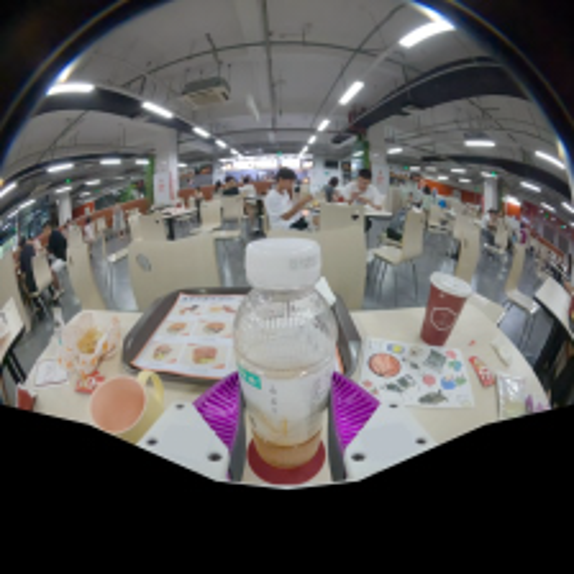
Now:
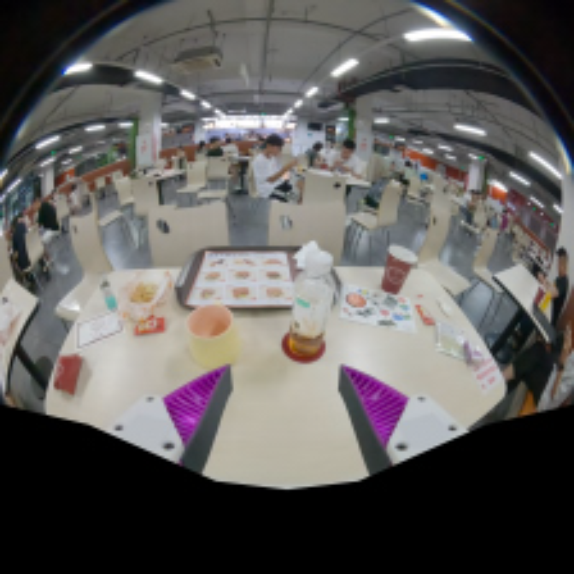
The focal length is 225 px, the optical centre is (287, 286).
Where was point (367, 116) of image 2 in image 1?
[381, 147]
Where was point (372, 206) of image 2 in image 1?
[395, 239]
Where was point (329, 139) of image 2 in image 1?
[346, 176]
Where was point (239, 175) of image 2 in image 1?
[256, 216]
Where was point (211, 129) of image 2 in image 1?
[229, 170]
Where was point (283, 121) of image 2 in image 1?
[299, 160]
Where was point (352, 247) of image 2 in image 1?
[376, 286]
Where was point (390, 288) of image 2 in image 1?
[434, 338]
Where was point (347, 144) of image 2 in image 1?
[362, 174]
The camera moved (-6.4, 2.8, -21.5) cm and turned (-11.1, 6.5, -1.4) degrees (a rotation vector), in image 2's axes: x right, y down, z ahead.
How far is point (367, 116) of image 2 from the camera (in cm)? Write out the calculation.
Same point in image 1: (381, 147)
Lens distortion: too large to triangulate
Depth by eye: about 482.7 cm
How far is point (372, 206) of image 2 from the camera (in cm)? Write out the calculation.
Same point in image 1: (395, 239)
Lens distortion: too large to triangulate
Depth by eye: about 254.7 cm
